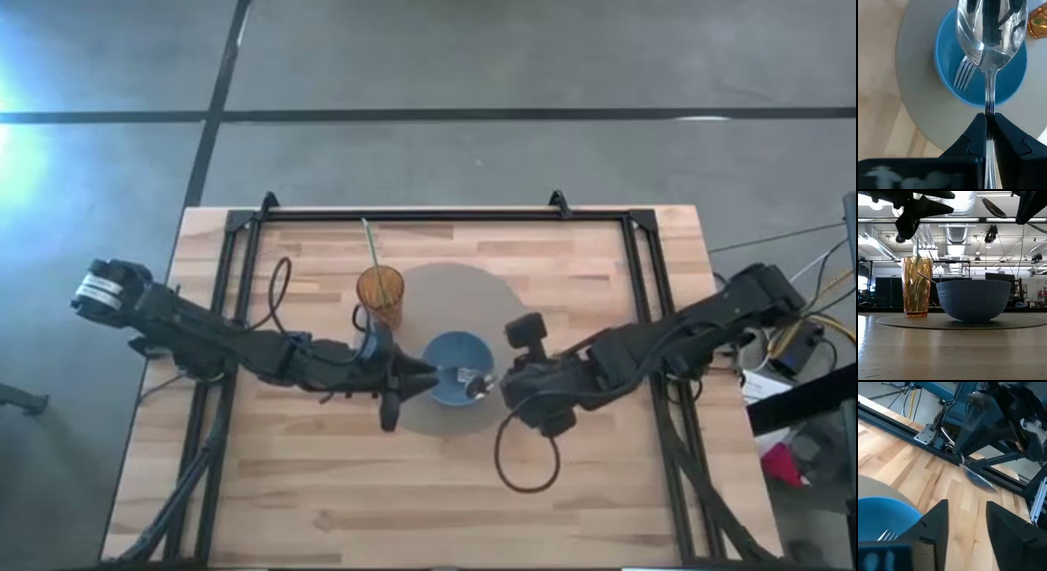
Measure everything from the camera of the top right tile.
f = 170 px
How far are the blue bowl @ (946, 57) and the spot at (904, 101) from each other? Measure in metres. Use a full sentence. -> The Euclidean distance from the blue bowl @ (946, 57) to the spot at (904, 101) measures 0.094 meters.
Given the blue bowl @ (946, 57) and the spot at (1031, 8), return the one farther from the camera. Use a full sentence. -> Between the blue bowl @ (946, 57) and the spot at (1031, 8), the more distant from the lens is the spot at (1031, 8).
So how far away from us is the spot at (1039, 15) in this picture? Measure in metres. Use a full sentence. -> The distance from the camera to the spot at (1039, 15) is 0.310 meters.
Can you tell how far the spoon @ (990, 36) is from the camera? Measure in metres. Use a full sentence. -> The image puts the spoon @ (990, 36) at a depth of 0.090 meters.
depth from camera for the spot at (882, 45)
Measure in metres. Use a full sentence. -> From the lens, the spot at (882, 45) is about 0.256 meters away.
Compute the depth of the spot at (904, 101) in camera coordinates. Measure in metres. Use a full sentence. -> The camera sees the spot at (904, 101) at a depth of 0.270 meters.
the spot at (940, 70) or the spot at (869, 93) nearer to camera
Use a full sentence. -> The nearer to the camera, of the spot at (940, 70) and the spot at (869, 93), is the spot at (940, 70).
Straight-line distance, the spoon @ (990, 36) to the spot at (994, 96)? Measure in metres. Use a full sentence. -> The straight-line distance between the spoon @ (990, 36) and the spot at (994, 96) is 0.036 meters.
